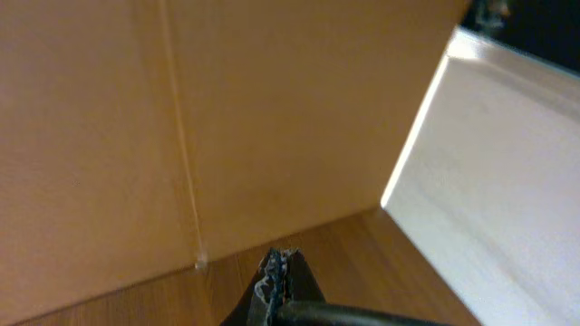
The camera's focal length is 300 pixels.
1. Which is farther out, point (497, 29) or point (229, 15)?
Between point (497, 29) and point (229, 15), the greater distance from the camera belongs to point (497, 29).
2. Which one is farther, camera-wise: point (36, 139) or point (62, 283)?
Checking point (36, 139) against point (62, 283), the farther from the camera turns out to be point (62, 283).
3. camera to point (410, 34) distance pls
The image puts point (410, 34) at a depth of 414 millimeters.
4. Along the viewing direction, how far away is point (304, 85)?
From the viewpoint of this photo, point (304, 85) is 391 millimeters away.
